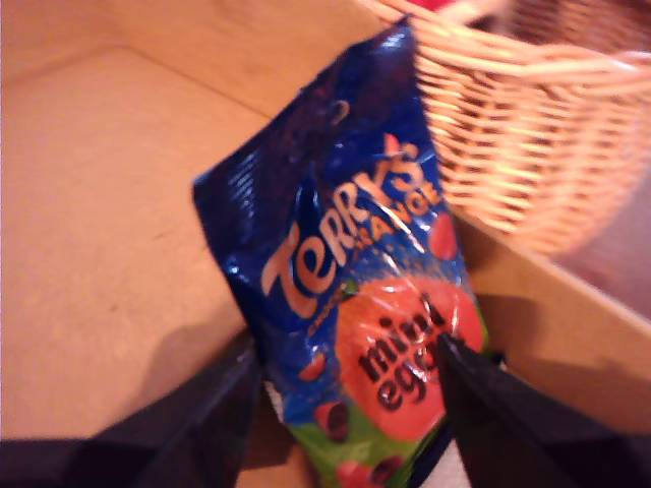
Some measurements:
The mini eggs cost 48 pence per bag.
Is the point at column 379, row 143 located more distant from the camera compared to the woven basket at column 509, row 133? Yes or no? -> no
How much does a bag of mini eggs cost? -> 48 pence
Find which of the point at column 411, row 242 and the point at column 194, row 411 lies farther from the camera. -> the point at column 411, row 242
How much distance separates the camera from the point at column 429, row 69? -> 17.0 centimetres
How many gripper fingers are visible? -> Two
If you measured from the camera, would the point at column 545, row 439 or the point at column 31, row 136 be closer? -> the point at column 545, row 439
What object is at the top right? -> A woven basket
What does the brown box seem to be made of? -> Cardboard
